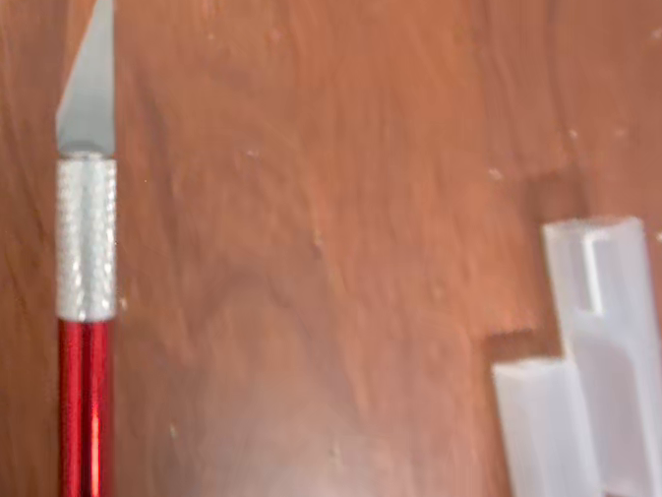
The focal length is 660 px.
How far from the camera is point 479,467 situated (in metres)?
0.13

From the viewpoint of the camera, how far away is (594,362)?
0.14 m

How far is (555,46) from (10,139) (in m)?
0.10

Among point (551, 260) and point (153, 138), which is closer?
point (153, 138)

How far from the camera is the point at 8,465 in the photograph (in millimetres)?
100

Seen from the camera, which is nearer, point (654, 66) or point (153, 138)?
point (153, 138)

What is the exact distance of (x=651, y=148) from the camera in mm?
142

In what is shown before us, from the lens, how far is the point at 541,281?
0.444 feet

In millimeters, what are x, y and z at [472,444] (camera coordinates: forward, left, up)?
(132, -21, -30)

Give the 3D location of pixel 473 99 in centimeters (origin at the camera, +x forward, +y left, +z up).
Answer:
(12.9, -2.3, 2.5)

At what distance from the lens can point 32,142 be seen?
0.10 metres

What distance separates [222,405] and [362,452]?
0.081 ft

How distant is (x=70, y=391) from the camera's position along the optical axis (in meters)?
0.10

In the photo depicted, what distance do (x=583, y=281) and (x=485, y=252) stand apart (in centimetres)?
1.6

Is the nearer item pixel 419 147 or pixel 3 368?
pixel 3 368

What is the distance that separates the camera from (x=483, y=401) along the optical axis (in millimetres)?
132

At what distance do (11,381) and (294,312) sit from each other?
0.05 m

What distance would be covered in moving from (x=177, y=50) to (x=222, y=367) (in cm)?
5.0

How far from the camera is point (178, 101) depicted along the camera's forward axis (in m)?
0.11

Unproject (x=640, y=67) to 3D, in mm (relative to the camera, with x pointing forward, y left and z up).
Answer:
(140, -51, 31)

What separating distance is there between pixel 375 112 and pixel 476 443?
5.5 cm
